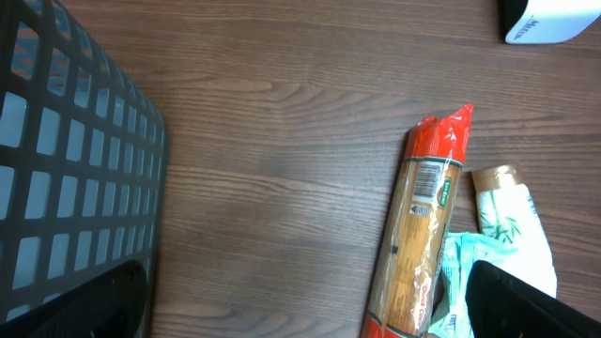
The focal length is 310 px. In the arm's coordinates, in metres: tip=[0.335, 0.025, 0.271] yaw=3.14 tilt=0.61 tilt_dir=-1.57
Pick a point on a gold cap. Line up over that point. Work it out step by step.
Gold cap: pixel (495, 177)
Spot straight below the gripper: (300, 234)
Gap right in the image ≈ 0.220 m
Gap up in the image ≈ 0.065 m
Image right, in the arm's axes = (cos(yaw), sin(yaw)) = (cos(3.14), sin(3.14)) = (-1.000, 0.002)
Image up, in the arm's axes = (-sin(yaw), cos(yaw)) = (-0.002, -1.000)
Move = gap right · image right + gap up · image up = 0.220 · (-1.000, 0.002) + 0.065 · (-0.002, -1.000) = (-0.220, -0.065) m
Goal = tip + move = (0.335, 0.025) + (-0.220, -0.065) = (0.115, -0.040) m
Length of the move = √((-0.220)² + (-0.065)²) = 0.229 m
Already lined up (within 0.02 m)? 0.229 ≥ 0.02, so no
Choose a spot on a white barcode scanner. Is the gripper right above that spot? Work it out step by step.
White barcode scanner: pixel (543, 22)
Spot straight below the gripper: (300, 234)
Gap right in the image ≈ 0.284 m
Gap up in the image ≈ 0.249 m
Image right, in the arm's axes = (cos(yaw), sin(yaw)) = (cos(3.14), sin(3.14)) = (-1.000, 0.002)
Image up, in the arm's axes = (-sin(yaw), cos(yaw)) = (-0.002, -1.000)
Move = gap right · image right + gap up · image up = 0.284 · (-1.000, 0.002) + 0.249 · (-0.002, -1.000) = (-0.284, -0.248) m
Goal = tip + move = (0.335, 0.025) + (-0.284, -0.248) = (0.051, -0.223) m
Length of the move = √((-0.284)² + (-0.248)²) = 0.377 m
Lined up (within 0.02 m)? 0.377 ≥ 0.02, so no
